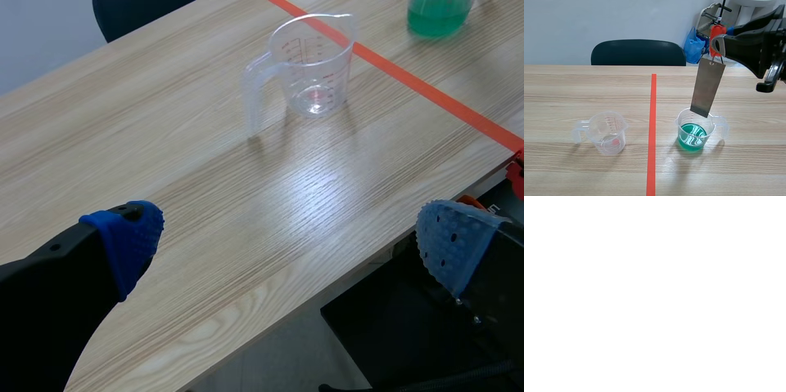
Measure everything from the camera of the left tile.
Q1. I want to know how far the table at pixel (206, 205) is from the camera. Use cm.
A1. 35.3

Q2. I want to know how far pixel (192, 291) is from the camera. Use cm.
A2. 30.2

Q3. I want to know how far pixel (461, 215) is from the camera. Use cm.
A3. 8.8

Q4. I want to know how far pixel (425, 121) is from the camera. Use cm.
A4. 35.9

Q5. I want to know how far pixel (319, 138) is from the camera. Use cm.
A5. 37.5

